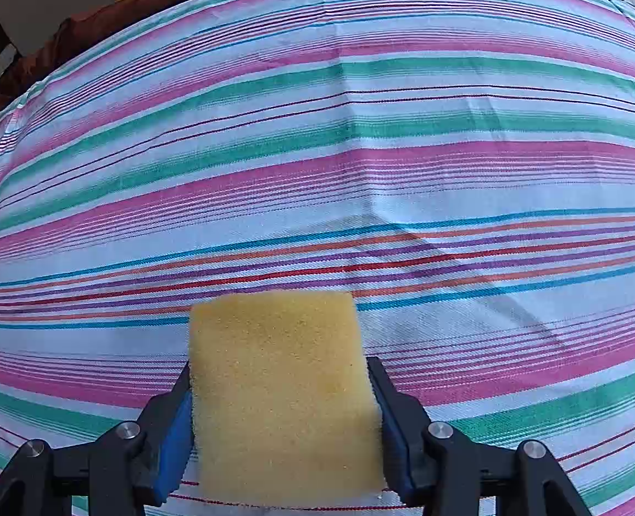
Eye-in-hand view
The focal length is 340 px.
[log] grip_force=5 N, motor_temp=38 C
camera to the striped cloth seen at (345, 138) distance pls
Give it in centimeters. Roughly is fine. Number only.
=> 15
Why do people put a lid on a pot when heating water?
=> A lid keeps heat and steam in, so the water boils sooner.
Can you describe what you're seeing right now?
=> I see a soft-looking, pale yellow block between my black and blue gripper fingers, with a wrinkled cloth striped in pink, green, blue, red and purple spread out beneath it.
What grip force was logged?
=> The logged grip force was 5 N.
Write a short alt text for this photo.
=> A yellowish, spongy-looking block between two black gripper fingers above a colorful striped cloth.
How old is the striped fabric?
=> I can't tell from a photo.
